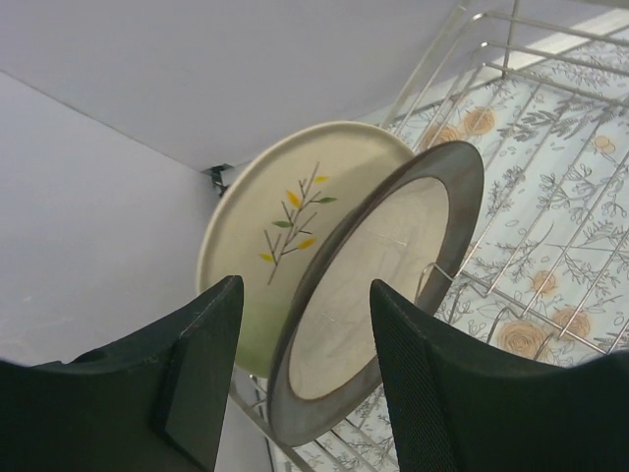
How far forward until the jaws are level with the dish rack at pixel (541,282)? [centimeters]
10.5
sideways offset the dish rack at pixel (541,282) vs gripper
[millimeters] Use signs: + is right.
206
